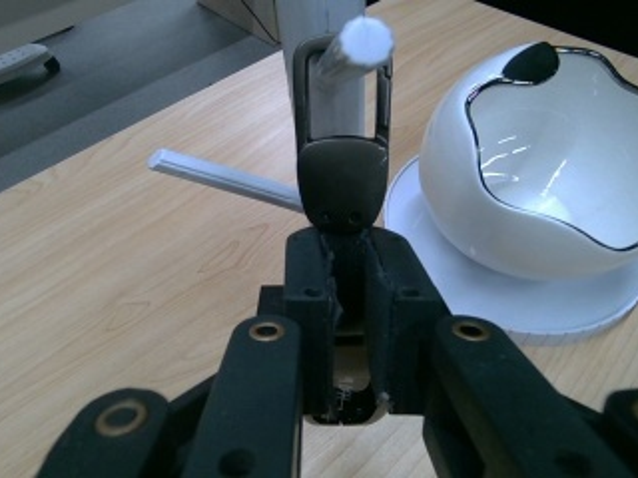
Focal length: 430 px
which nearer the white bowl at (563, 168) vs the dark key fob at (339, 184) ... the dark key fob
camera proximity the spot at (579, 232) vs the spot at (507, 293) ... the spot at (579, 232)
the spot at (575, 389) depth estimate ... 0.240 metres
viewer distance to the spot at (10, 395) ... 0.249 metres
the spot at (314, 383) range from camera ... 0.081 metres
